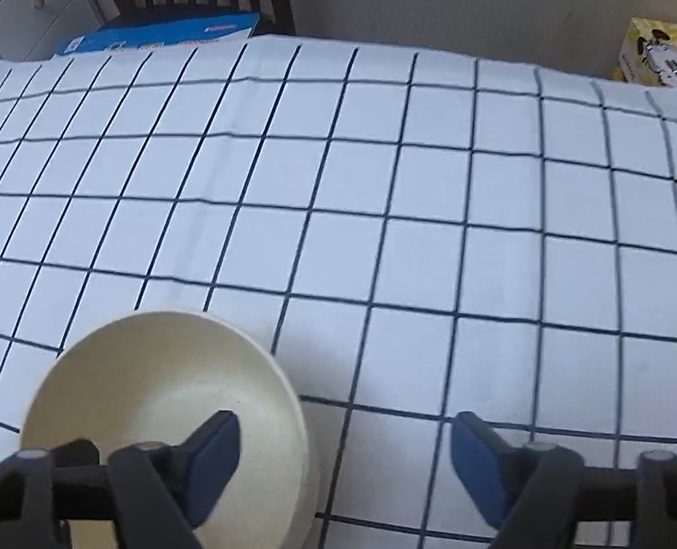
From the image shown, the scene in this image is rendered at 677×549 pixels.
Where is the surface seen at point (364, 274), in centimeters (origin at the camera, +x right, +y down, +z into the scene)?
(1.2, 0.0, 25.1)

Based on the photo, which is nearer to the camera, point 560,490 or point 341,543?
point 560,490

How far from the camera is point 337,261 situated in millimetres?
256

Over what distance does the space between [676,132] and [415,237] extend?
0.579 ft

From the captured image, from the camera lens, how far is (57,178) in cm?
31.3

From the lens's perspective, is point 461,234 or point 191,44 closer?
point 461,234

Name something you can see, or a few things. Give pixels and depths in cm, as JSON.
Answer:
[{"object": "bowl", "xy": [169, 383], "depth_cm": 20.0}]

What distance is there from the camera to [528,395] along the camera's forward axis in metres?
0.21

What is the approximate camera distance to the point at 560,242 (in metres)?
0.24

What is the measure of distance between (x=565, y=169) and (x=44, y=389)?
10.43 inches

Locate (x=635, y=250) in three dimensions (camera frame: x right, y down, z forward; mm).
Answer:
(145, -13, 237)

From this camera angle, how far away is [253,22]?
0.85 m

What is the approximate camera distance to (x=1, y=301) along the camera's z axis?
0.28 m

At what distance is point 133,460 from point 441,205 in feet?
0.69

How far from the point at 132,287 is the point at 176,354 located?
3.35 inches

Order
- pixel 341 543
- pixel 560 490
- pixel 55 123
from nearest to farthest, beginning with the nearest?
pixel 560 490 → pixel 341 543 → pixel 55 123

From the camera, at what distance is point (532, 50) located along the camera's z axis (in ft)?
3.19

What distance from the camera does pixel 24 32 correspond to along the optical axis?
2.753 feet
